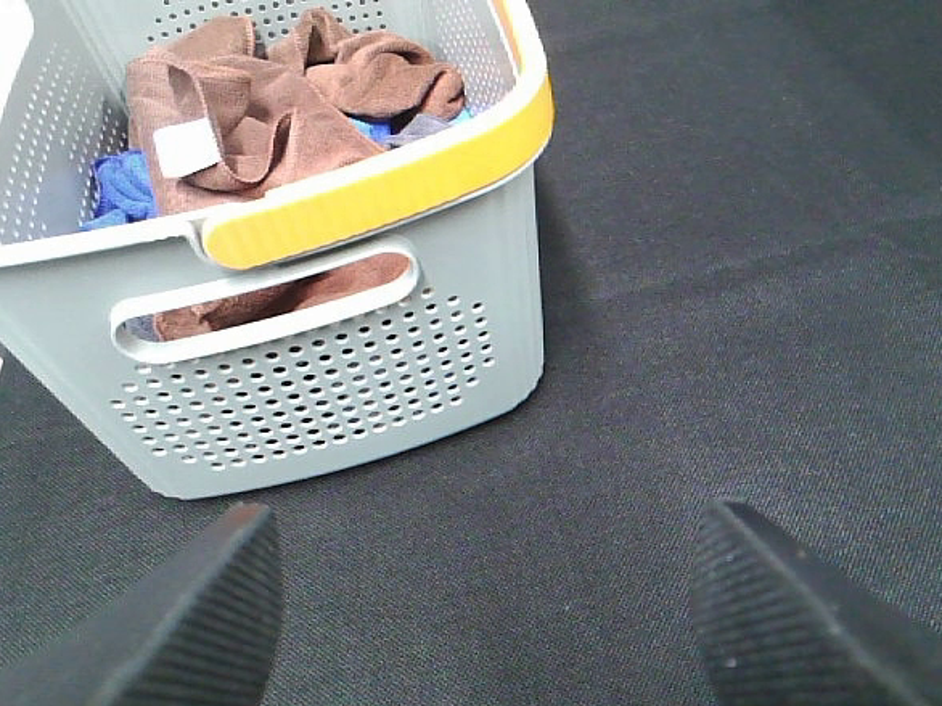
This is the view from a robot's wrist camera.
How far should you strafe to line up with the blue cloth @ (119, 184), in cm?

left by 21.4

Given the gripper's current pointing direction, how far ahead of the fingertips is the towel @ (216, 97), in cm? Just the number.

40.8

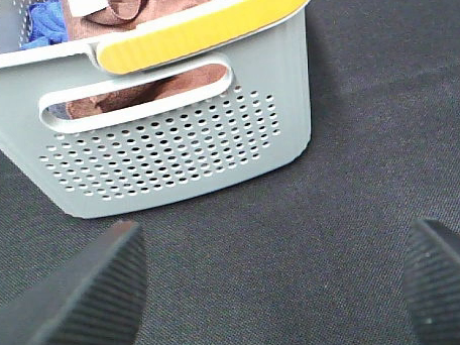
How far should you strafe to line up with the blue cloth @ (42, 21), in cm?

left by 21.8

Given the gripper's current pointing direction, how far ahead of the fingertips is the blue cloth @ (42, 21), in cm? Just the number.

39.1

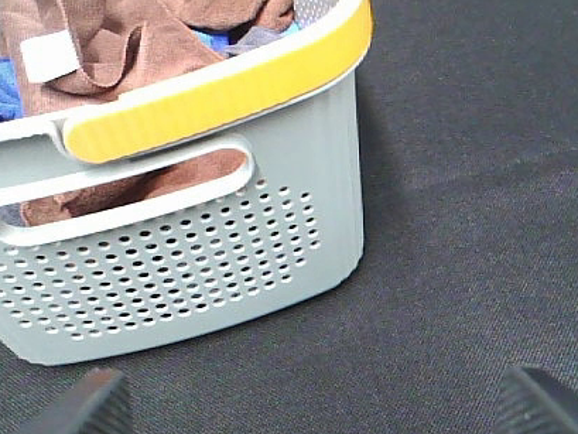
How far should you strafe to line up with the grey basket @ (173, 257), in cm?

left by 6.7

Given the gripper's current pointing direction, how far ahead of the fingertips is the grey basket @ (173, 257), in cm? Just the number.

22.7

